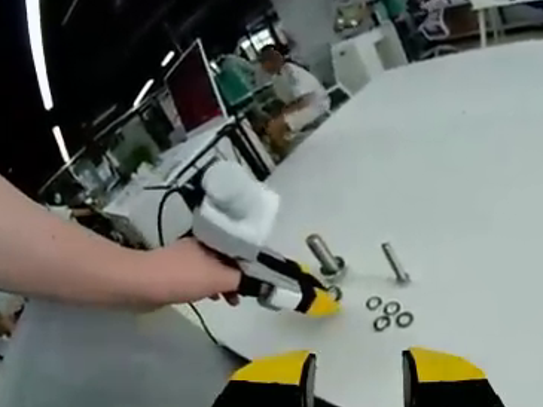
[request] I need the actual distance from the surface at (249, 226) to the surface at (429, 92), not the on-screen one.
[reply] I'd say 0.711 m.
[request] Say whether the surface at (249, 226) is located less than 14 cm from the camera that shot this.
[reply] no
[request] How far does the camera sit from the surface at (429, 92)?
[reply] It's roughly 0.737 m from the lens.
